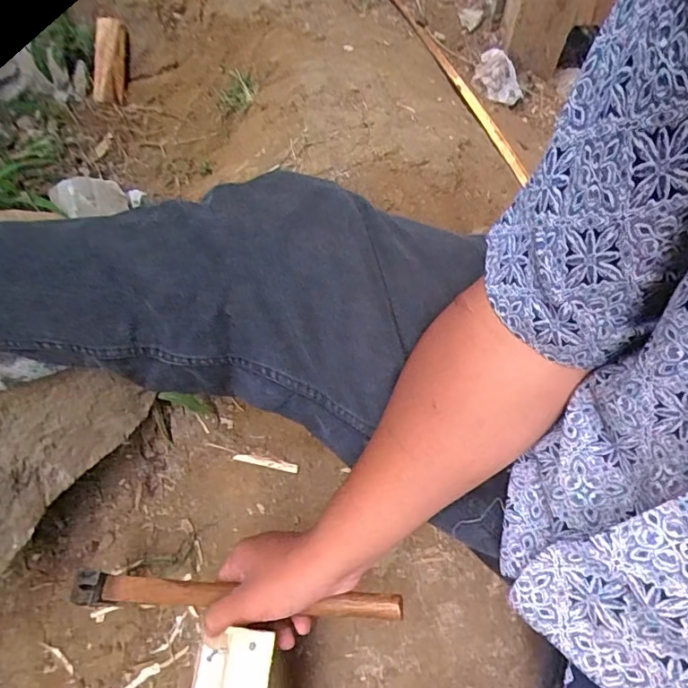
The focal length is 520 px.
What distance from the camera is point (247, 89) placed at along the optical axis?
85.1 centimetres

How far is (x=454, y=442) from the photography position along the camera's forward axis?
32.8 cm

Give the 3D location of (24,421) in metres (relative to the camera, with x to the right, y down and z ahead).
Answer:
(-0.283, 0.069, 0.462)

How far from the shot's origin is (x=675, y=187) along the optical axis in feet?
0.726

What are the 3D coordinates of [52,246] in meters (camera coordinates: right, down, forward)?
(-0.238, -0.079, 0.424)

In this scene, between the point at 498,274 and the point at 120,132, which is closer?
the point at 498,274

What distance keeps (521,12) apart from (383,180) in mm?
580

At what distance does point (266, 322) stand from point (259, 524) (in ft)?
0.924

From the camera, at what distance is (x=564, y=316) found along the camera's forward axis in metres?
0.273

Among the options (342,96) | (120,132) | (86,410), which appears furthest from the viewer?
(120,132)

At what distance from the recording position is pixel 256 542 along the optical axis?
1.423 feet

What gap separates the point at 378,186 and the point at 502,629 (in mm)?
542

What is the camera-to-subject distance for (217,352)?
42.0 cm

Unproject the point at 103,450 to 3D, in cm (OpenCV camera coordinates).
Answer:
(-24.2, 10.7, 52.5)

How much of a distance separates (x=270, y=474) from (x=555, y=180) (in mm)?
455

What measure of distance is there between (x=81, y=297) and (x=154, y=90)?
0.661 meters

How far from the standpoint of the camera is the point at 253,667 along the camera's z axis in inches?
14.59

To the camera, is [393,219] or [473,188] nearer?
[393,219]

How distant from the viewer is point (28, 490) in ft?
1.537

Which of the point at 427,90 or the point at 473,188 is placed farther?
the point at 427,90

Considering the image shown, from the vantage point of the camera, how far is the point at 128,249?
0.414 m

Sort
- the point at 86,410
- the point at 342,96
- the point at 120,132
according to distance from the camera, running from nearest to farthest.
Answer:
the point at 86,410
the point at 342,96
the point at 120,132

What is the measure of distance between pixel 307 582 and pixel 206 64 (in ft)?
2.964
